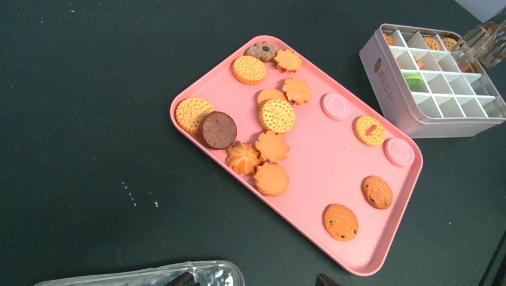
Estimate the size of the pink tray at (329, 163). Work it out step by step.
True size ≈ 30.6 cm
Edge pixels: (214, 68), (399, 222)
Size in the image = √((399 − 214)² + (222 − 68)²) = 241 px
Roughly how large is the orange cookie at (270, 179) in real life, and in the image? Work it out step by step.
True size ≈ 4.0 cm
Edge pixels: (264, 163), (277, 195)
Size in the image = √((277 − 264)² + (195 − 163)²) = 35 px
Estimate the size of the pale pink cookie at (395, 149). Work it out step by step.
True size ≈ 4.5 cm
Edge pixels: (387, 140), (410, 164)
Size in the image = √((410 − 387)² + (164 − 140)²) = 33 px
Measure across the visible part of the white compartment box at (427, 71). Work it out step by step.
True size ≈ 19.8 cm
Edge pixels: (407, 26), (456, 136)
Size in the image = √((456 − 407)² + (136 − 26)²) = 120 px
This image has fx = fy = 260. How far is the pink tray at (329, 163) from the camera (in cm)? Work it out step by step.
Depth = focal length × true size ÷ size in the image = 260 × 30.6 ÷ 241 = 33.0 cm
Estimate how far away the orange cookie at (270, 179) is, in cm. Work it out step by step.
Depth = focal length × true size ÷ size in the image = 260 × 4.0 ÷ 35 = 29.7 cm
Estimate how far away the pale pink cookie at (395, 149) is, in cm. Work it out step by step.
Depth = focal length × true size ÷ size in the image = 260 × 4.5 ÷ 33 = 35.5 cm
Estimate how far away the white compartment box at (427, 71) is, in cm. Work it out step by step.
Depth = focal length × true size ÷ size in the image = 260 × 19.8 ÷ 120 = 42.9 cm
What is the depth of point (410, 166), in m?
0.37
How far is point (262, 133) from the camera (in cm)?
33.1
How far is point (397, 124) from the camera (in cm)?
37.8
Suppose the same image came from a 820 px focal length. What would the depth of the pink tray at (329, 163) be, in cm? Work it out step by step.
Depth = focal length × true size ÷ size in the image = 820 × 30.6 ÷ 241 = 104.1 cm
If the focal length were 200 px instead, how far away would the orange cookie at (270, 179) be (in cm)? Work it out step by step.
Depth = focal length × true size ÷ size in the image = 200 × 4.0 ÷ 35 = 22.9 cm
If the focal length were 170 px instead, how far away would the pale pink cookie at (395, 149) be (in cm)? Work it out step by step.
Depth = focal length × true size ÷ size in the image = 170 × 4.5 ÷ 33 = 23.2 cm
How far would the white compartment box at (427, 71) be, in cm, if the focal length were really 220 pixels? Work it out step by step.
Depth = focal length × true size ÷ size in the image = 220 × 19.8 ÷ 120 = 36.3 cm
